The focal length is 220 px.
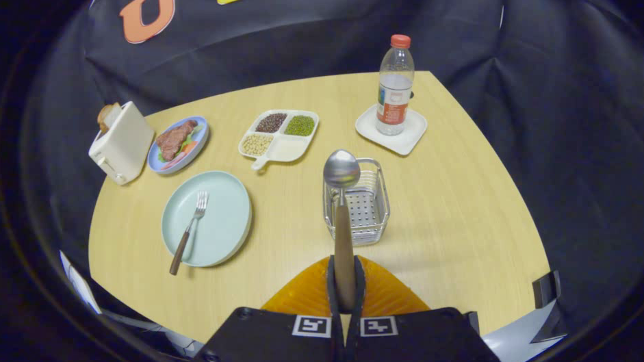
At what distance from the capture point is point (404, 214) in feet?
1.04

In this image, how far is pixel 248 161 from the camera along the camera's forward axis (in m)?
0.45

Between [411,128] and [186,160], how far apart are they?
0.52 meters

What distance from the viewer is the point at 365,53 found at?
2.085 ft

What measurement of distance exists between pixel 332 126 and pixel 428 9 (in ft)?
2.00

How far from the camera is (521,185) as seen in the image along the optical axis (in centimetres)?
57.6

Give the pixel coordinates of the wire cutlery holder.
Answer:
[366, 209]

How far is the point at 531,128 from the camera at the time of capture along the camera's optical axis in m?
0.47

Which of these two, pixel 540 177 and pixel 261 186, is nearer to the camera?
pixel 261 186

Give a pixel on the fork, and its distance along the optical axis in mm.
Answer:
(188, 231), 336 mm

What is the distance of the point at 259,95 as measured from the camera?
62.5 cm

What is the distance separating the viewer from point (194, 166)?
468 millimetres

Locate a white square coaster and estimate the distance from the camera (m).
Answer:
(404, 143), 0.408 m

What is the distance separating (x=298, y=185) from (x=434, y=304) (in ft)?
1.03

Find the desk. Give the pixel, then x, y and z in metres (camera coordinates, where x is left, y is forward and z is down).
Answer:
(456, 219), at (-0.206, 0.293, 0.074)

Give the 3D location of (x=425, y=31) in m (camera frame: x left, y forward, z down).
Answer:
(-0.341, 0.529, -0.594)

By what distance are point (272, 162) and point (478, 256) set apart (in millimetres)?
418

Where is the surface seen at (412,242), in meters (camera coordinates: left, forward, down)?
(-0.126, 0.288, 0.105)

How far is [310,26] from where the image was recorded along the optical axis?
54.8cm

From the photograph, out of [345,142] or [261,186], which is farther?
[345,142]

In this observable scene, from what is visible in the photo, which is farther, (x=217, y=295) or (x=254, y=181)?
(x=254, y=181)

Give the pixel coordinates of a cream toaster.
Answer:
[120, 144]

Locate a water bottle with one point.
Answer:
(395,85)
